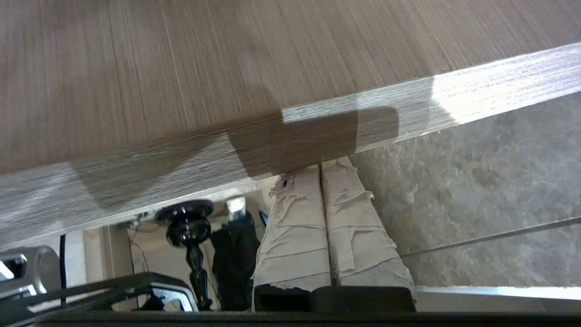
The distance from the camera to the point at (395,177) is 55 cm.
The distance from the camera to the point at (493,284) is 38 cm.
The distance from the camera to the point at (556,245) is 29 cm.
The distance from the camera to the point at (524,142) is 29 cm.
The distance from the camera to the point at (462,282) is 44 cm.
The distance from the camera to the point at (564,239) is 28 cm.
